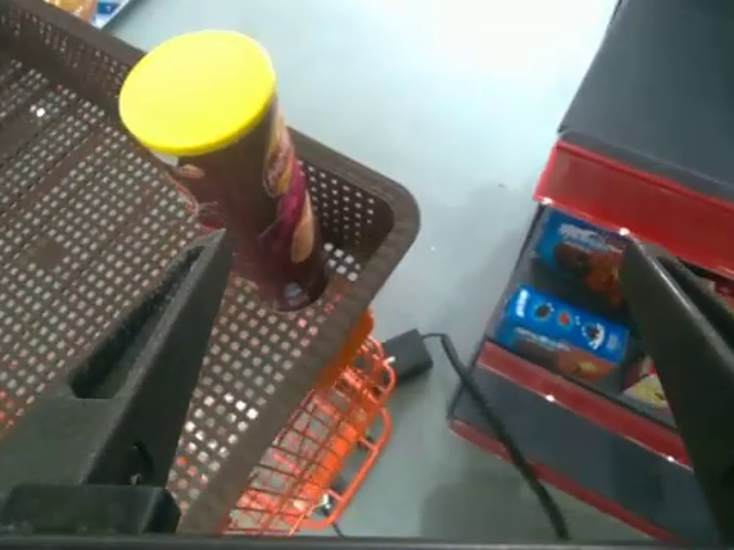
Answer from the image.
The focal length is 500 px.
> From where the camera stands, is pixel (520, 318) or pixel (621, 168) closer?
pixel (621, 168)
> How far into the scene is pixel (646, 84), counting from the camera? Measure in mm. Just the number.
288
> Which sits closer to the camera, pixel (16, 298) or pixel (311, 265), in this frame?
pixel (311, 265)
